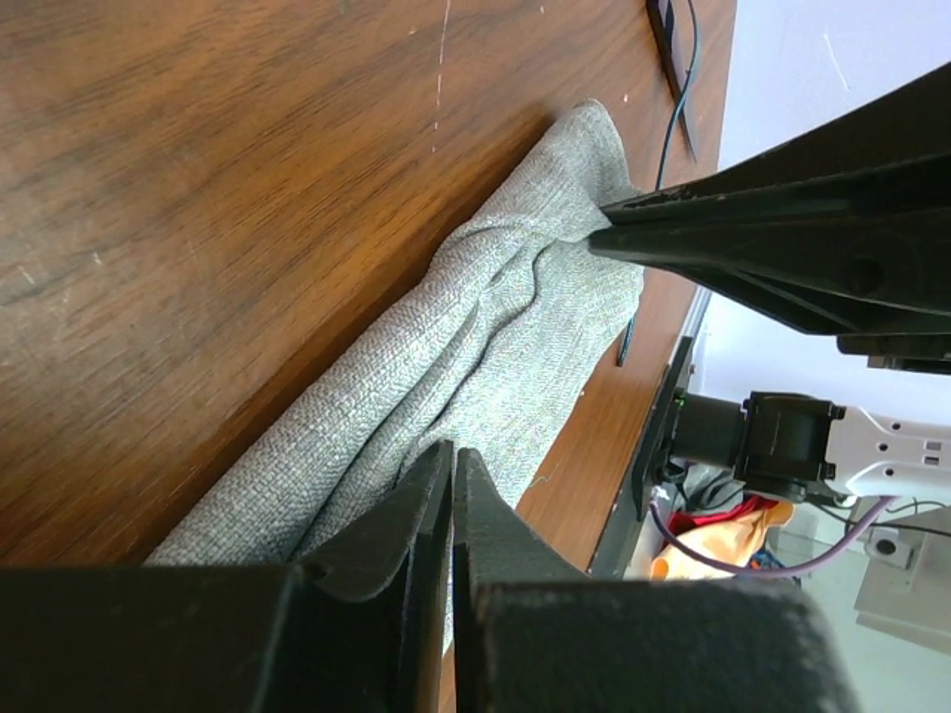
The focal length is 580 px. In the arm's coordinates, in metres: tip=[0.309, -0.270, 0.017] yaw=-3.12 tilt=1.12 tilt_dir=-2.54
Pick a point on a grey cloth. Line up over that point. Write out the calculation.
Grey cloth: at (480, 360)
Going straight down, the gripper lands at: (414, 446)
Error right in the image ~ 0.012 m
Error up in the image ~ 0.023 m
Image right, in the arm's axes = (cos(yaw), sin(yaw)) = (cos(-3.12), sin(-3.12)) = (-1.000, -0.022)
Image up, in the arm's axes = (-sin(yaw), cos(yaw)) = (0.022, -1.000)
Move = error right * image right + error up * image up = 0.012 * (-1.000, -0.022) + 0.023 * (0.022, -1.000) = (-0.011, -0.023) m
Goal = tip + move = (0.309, -0.270) + (-0.011, -0.023) = (0.298, -0.293) m
Distance to move = sqrt((-0.011)**2 + (-0.023)**2) = 0.025 m
Lined up already (within 0.02 m)? 0.025 >= 0.02, so no
